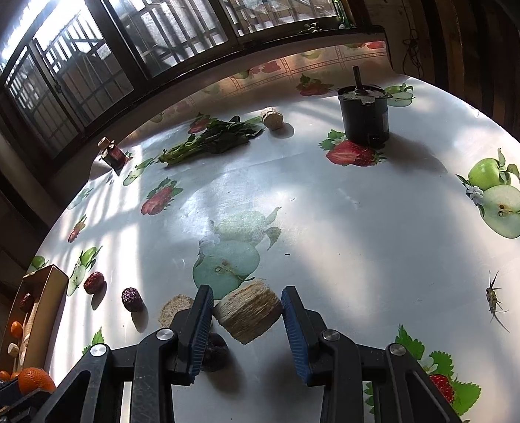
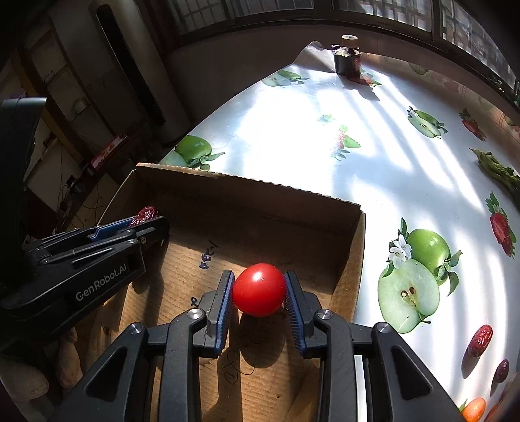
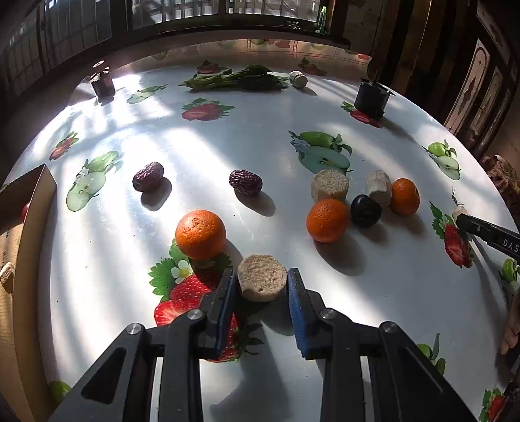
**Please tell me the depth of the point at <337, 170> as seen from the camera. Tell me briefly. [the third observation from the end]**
Roughly 221 mm.

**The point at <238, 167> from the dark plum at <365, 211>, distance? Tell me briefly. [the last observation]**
Estimated: 118 mm.

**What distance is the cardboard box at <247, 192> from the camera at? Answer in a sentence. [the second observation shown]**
It's 136 mm away.

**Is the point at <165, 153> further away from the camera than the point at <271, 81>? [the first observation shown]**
No

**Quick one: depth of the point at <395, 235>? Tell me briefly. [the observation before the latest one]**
Maybe 132 mm.

